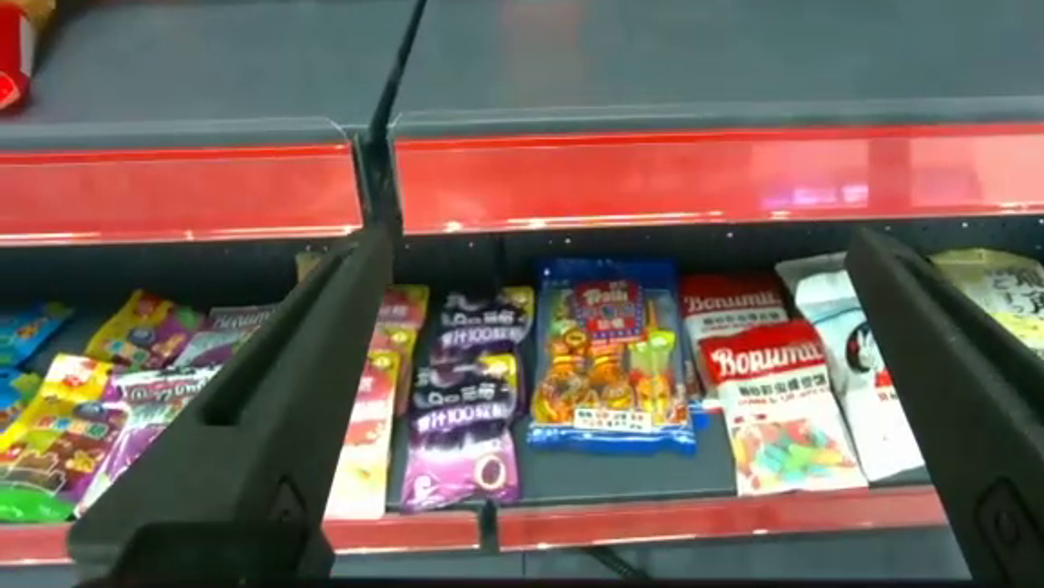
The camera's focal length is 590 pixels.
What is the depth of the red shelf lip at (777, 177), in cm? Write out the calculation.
Physical size ≈ 3.9 cm
Endpoints: (776, 130), (778, 220)
Size in the image = √((778 - 776)² + (220 - 130)²) = 90 px
Distance = focal length × physical size / size in the image = 590 × 3.9 / 90 = 25.6 cm
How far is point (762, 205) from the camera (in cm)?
25.5
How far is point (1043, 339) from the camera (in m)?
0.647
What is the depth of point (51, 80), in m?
0.284
